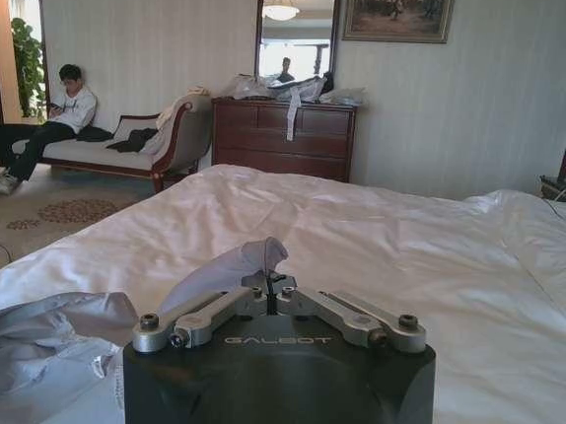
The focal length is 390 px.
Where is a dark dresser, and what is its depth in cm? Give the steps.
Location: (248, 126)
Edge pixels: (214, 132), (353, 144)
Size in pixels = sqrt((353 - 214)**2 + (144 - 132)**2) = 140 px
True size ~ 114.0 cm
Depth = focal length * true size / size in pixels = 390 * 114.0 / 140 = 317.6 cm
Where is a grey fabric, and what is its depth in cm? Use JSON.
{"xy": [24, 365], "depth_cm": 42.2}
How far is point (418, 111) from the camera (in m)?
3.223
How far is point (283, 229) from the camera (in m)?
1.046
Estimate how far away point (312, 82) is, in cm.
302.4
